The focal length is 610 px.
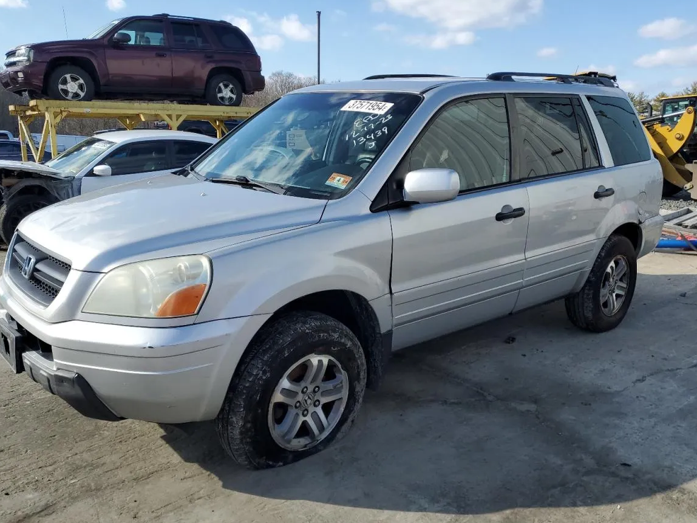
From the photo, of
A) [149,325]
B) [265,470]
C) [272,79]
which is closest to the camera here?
[149,325]

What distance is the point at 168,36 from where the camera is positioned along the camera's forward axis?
11.6 meters

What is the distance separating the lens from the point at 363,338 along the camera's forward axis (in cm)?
322

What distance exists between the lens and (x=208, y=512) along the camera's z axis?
8.59 ft

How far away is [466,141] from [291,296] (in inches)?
61.1

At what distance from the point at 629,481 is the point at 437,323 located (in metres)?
1.23

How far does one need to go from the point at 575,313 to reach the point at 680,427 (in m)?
1.44

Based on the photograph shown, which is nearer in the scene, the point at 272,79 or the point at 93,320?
the point at 93,320

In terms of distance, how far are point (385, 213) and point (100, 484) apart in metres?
1.88

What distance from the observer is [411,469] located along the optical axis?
296 centimetres

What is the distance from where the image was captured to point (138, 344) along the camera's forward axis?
2357 millimetres

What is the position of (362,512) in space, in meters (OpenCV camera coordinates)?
(0.06, 1.09, 2.64)

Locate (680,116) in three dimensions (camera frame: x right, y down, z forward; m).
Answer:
(8.01, -3.48, 14.78)

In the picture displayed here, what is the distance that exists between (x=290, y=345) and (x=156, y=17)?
1072 cm

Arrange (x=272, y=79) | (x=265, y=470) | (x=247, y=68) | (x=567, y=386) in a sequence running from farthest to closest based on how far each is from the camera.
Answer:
(x=272, y=79) > (x=247, y=68) > (x=567, y=386) > (x=265, y=470)

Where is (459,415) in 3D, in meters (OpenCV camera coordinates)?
(0.64, 0.89, 3.52)

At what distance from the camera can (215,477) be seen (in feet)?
9.45

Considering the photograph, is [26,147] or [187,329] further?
[26,147]

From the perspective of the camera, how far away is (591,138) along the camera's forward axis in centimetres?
449

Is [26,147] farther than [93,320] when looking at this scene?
Yes

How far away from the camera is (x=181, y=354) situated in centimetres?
239

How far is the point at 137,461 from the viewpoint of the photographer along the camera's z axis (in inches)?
118

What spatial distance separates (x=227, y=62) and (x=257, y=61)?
69cm
